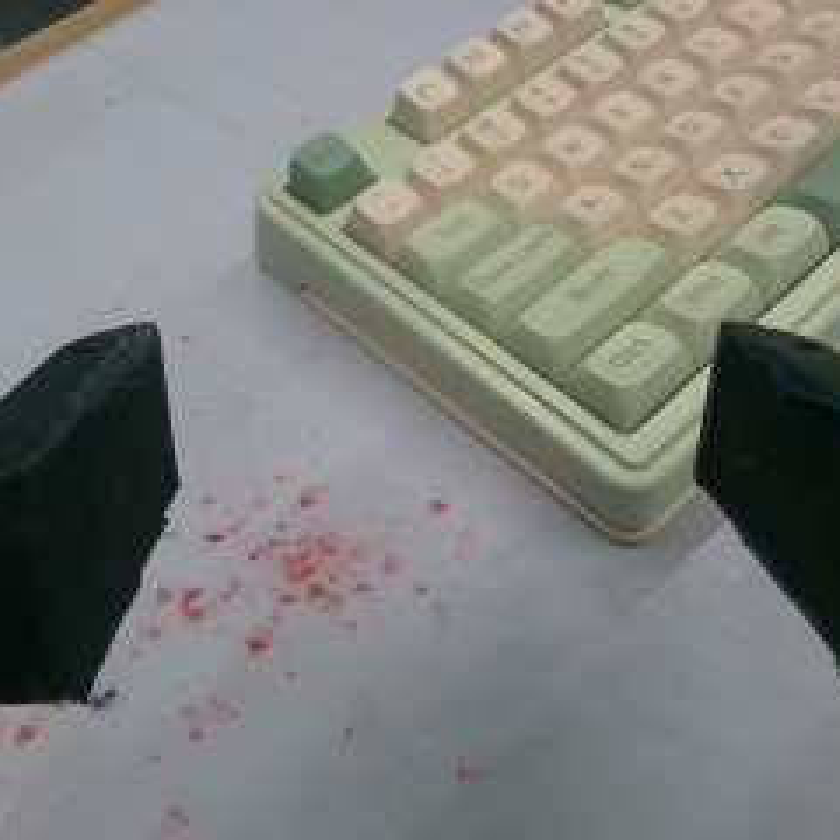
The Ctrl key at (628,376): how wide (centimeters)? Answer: Approx. 2.2 cm
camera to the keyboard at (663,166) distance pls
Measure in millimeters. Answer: Approx. 186 mm
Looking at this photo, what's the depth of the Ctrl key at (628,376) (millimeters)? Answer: Approx. 152 mm
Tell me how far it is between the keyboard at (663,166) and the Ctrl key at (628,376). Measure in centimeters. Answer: Approx. 6.7 cm
